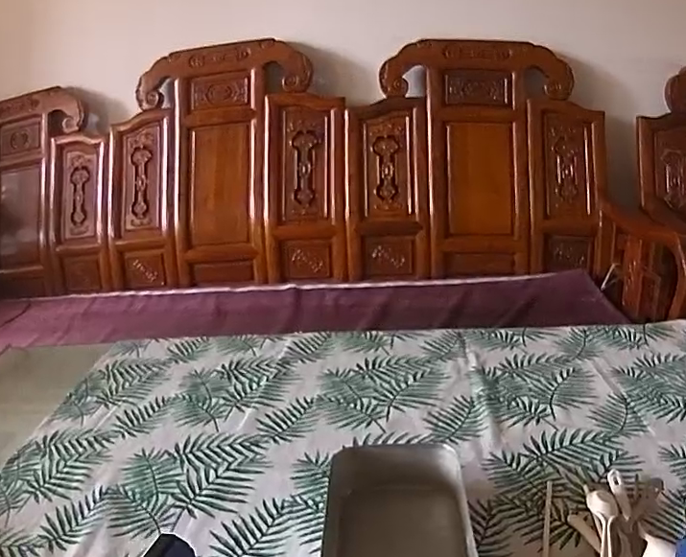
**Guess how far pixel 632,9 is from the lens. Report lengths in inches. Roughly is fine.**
56 in

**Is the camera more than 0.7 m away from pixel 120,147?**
yes

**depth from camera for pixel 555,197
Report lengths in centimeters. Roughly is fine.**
152 cm

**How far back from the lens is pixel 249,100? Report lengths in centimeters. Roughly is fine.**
159 cm

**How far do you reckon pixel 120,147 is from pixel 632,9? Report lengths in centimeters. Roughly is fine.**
153 cm

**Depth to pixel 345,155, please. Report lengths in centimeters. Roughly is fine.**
157 cm

